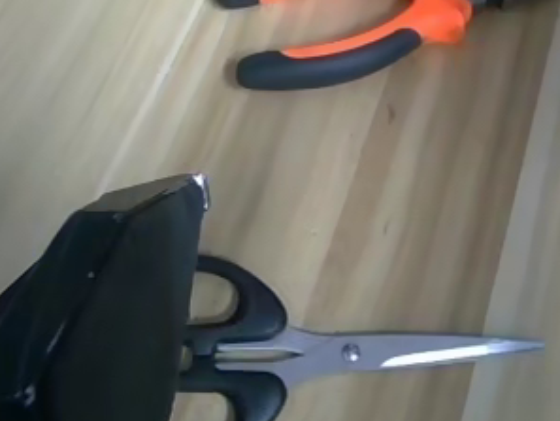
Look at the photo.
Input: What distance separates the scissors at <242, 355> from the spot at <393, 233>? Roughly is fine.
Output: 6 centimetres
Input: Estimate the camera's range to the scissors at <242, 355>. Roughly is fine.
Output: 24 centimetres
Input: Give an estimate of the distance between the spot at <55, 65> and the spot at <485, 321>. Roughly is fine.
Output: 18 centimetres
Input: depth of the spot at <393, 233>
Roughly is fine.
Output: 25 centimetres
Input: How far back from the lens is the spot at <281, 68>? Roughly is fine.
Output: 26 centimetres
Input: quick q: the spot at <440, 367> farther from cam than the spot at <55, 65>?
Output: No
